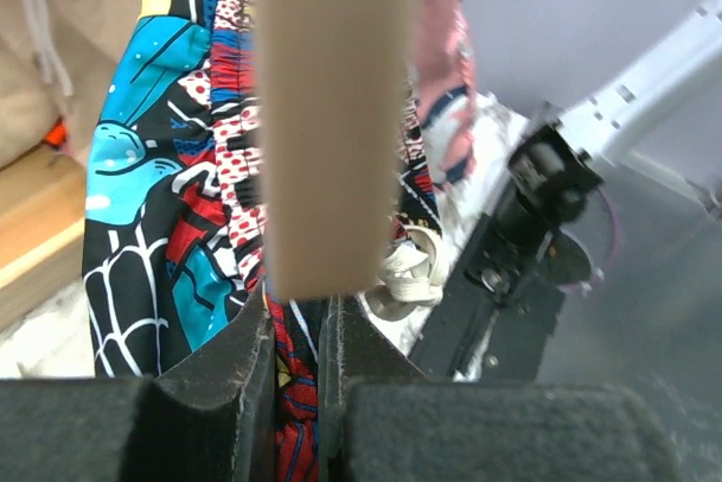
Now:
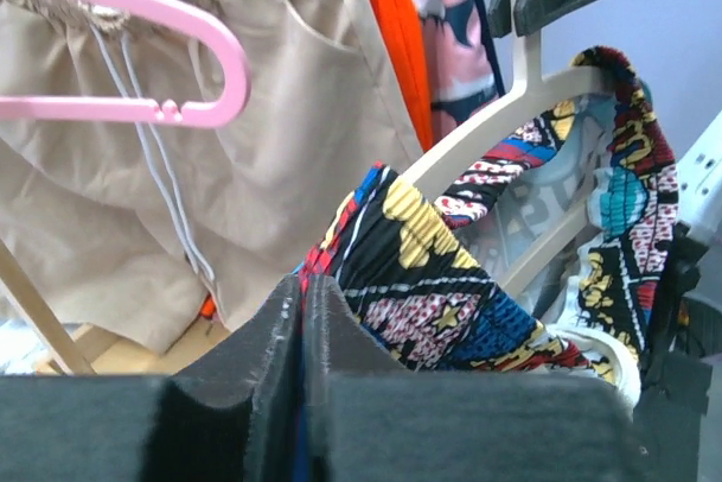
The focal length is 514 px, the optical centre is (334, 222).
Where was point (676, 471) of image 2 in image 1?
[518, 381]
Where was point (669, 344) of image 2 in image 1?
[535, 270]
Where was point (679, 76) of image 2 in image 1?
[610, 18]
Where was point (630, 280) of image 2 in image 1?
moved
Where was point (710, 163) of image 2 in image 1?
[629, 96]
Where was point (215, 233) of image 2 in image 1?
[82, 35]
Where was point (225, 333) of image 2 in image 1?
[74, 169]
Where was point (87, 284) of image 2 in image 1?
out of view
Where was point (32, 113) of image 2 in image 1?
out of view
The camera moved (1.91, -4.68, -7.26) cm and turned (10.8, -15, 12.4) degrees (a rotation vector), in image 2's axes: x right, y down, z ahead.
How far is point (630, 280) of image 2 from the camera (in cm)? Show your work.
Match in image 1: it moved, so can't triangulate
Depth ~ 30.2 cm
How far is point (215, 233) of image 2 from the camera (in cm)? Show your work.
Match in image 1: (82, 35)
Lens distortion: small
Corrected for the turn = (82, 35) rotated by (-10.8, 15, -12.4) degrees = (219, 187)
Shift in y = 187 - 233 = -46 px
Pixels from centre = 187 - 222 = -35 px
Depth = (focal length * move down - pixels from centre * move ahead) / shift = (514 * (-4.68) - (-35) * (-7.26)) / (-46) = (-2405.52 - 254.1) / (-46) = -2659.62 / (-46) = 57.8 cm
